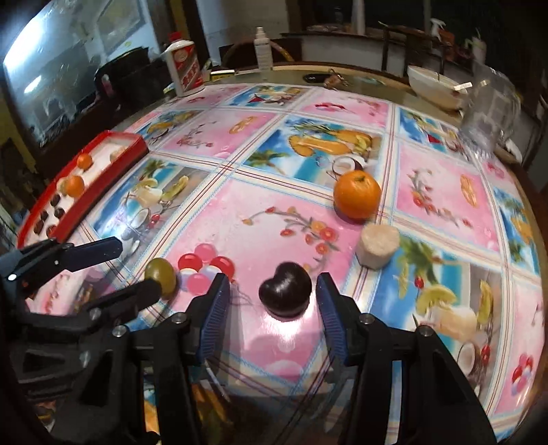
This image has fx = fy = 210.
1. Am I right that point <436, 150> is closer to the camera than point <229, 55>, or not? Write 1 for yes and 0 for no.
1
2. Estimate the camera's range to point <282, 368>. Answer in a sentence.
Point <282, 368> has a depth from the camera of 10 centimeters.
3. which of point <399, 256> and point <312, 351> does the camera see from farther away
Answer in a sentence.
Given point <399, 256> and point <312, 351>, the farther one from the lens is point <399, 256>.
4. Give an estimate of the distance between point <229, 55> and point <127, 146>. Answer in a sentence.
The straight-line distance between point <229, 55> and point <127, 146> is 173 centimeters.
5. Camera-to-point <247, 208> range? Answer in a sentence.
Point <247, 208> has a depth from the camera of 17 centimeters.
